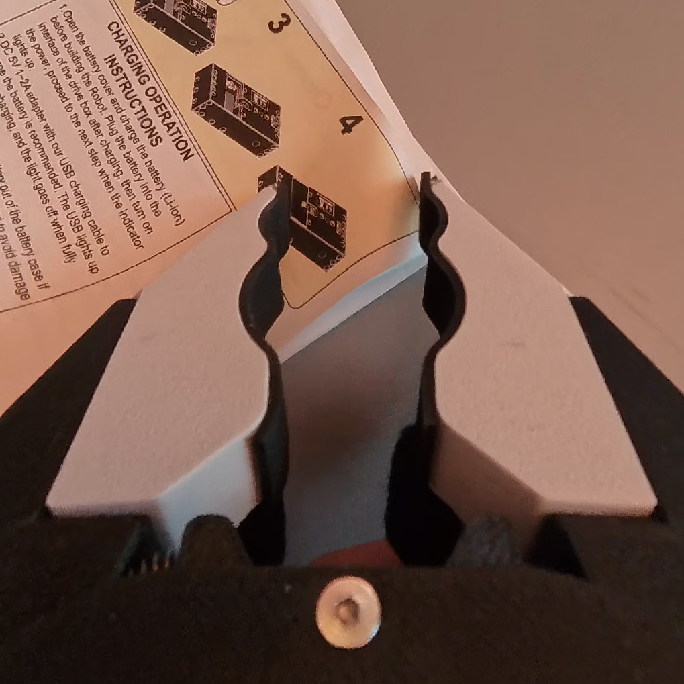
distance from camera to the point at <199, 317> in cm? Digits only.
9.0
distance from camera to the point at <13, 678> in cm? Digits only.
5.2
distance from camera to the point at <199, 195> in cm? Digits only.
15.9
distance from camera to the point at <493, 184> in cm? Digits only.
15.5
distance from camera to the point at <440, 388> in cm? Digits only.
7.9
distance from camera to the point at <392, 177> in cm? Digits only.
15.4
